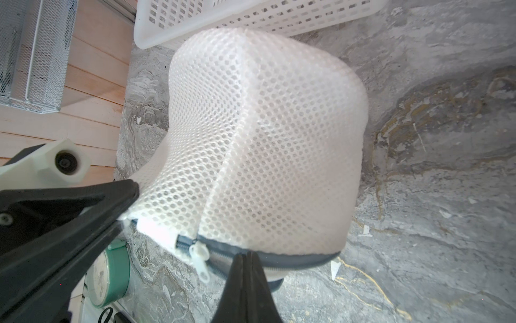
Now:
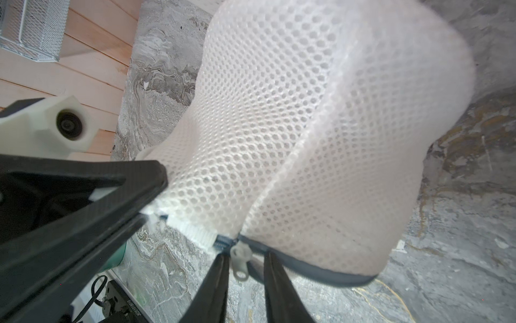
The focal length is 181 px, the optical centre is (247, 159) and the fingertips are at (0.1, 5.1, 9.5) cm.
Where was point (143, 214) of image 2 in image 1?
[119, 221]
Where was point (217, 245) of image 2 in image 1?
[180, 247]
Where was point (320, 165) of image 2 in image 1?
[253, 160]
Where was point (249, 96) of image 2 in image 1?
[200, 119]
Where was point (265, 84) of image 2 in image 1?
[209, 108]
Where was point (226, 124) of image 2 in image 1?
[186, 143]
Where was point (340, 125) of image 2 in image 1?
[259, 127]
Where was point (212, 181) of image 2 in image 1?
[171, 188]
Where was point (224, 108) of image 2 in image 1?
[186, 131]
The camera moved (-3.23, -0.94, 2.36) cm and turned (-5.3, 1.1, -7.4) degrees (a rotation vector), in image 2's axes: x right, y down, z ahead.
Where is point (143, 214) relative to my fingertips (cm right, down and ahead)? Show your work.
Match in image 1: (119, 221)
Lens distortion: small
With the camera's turn undone = (119, 221) rotated by (5.3, -1.1, 7.4) degrees = (111, 187)
Disparity in x = 111 - 143 = -32 px
Pixels from centre = 111 - 247 = -136 px
Depth = (focal length * move right - pixels from centre * move ahead) / disparity = (181 * (-3.23) - (-136) * 2.36) / (-32) = (-584.63 - (-320.96)) / (-32) = -263.67 / (-32) = 8.2 cm
Right of the camera ~ -4.8 cm
Down from the camera ~ 2.3 cm
Offset = (right, down, depth) - fingertips = (-4.8, 2.3, 8.2) - (0.1, 5.1, 9.5) = (-4.9, -2.8, -1.3) cm
If I closed now, would that point be between the fingertips? no
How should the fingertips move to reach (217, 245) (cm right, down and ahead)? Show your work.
Match in image 1: (180, 247)
Lens distortion: small
With the camera's turn undone = (180, 247) rotated by (5.3, -1.1, 7.4) degrees = (169, 219)
Disparity in x = 169 - 217 = -48 px
Pixels from centre = 169 - 247 = -78 px
Depth = (focal length * move right - pixels from centre * move ahead) / disparity = (181 * (-3.23) - (-78) * 2.36) / (-48) = (-584.63 - (-184.08)) / (-48) = -400.55 / (-48) = 8.3 cm
Right of the camera ~ -1.4 cm
Down from the camera ~ 3.7 cm
Offset = (right, down, depth) - fingertips = (-1.4, 3.7, 8.3) - (0.1, 5.1, 9.5) = (-1.5, -1.4, -1.2) cm
If I closed now, would that point be between the fingertips? maybe
